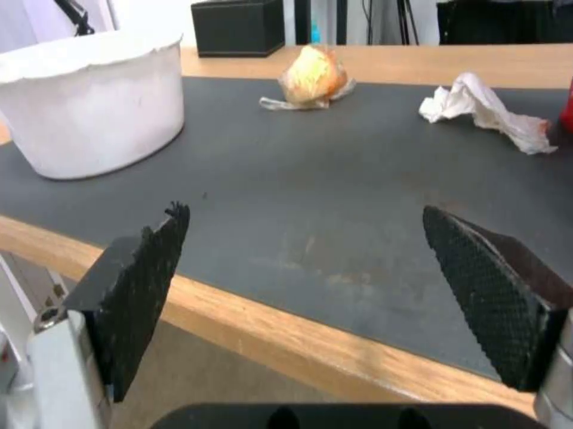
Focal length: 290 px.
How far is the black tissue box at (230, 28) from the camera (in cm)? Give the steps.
Physical span ≈ 22.7 cm
Edges: (194, 28), (284, 28)
Span in pixels = 284 - 194 = 90 px
Distance = focal length × physical span / span in pixels = 290 × 22.7 / 90 = 73.1 cm
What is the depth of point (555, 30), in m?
0.81
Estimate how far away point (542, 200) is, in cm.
23.8
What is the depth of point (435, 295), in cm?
18.4
